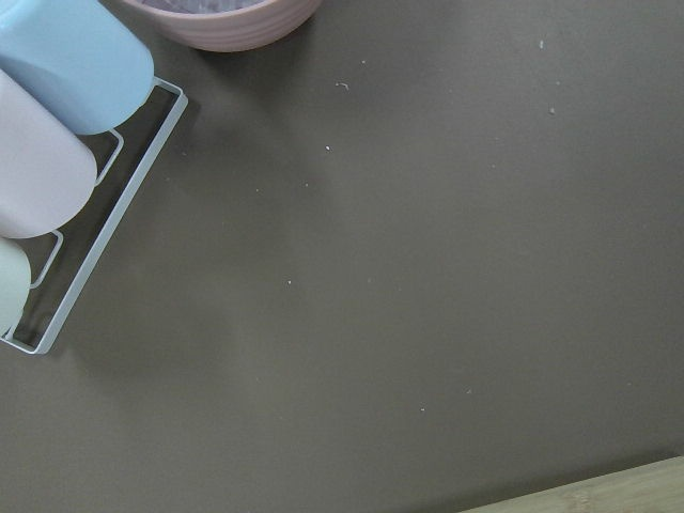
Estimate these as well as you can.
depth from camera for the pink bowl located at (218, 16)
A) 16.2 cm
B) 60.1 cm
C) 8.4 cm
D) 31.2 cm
D)
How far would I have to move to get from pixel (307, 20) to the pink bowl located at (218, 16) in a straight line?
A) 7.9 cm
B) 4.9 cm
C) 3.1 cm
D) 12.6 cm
D)
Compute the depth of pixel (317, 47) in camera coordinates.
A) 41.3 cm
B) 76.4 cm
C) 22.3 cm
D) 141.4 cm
A)
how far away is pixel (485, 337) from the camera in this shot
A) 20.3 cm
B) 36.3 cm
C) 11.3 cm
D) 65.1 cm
B)
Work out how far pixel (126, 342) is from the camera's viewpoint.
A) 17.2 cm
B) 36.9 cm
B)
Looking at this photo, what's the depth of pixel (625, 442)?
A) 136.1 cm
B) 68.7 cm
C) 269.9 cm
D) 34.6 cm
D)
